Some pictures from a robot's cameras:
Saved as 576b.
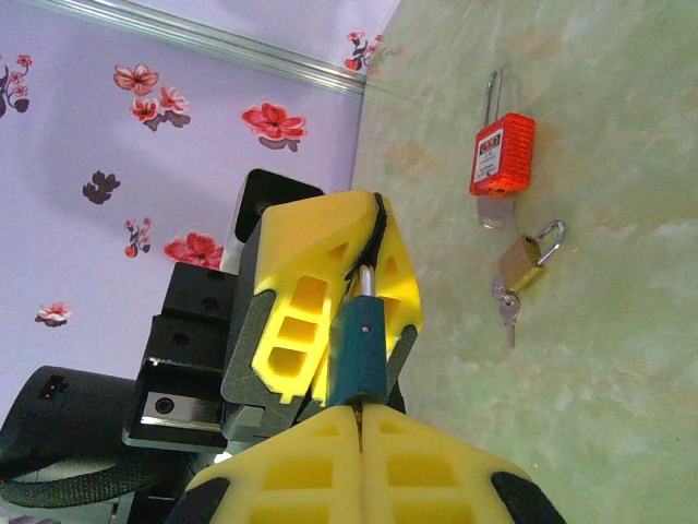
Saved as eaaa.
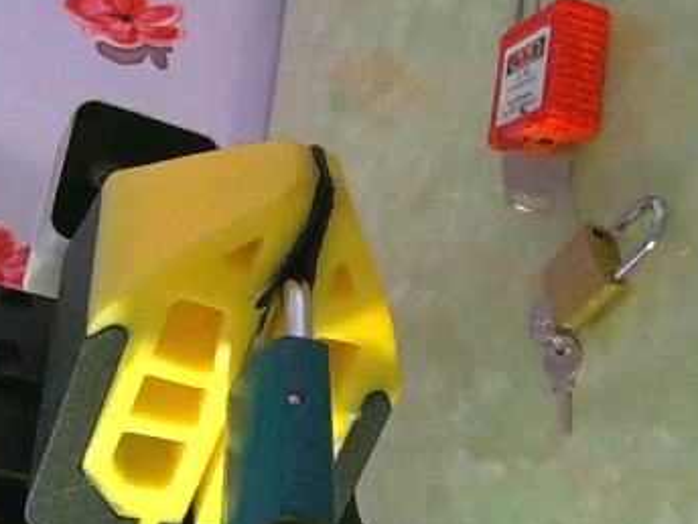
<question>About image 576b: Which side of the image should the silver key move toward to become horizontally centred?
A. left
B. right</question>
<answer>A. left</answer>
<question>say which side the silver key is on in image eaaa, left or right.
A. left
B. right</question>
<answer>B. right</answer>
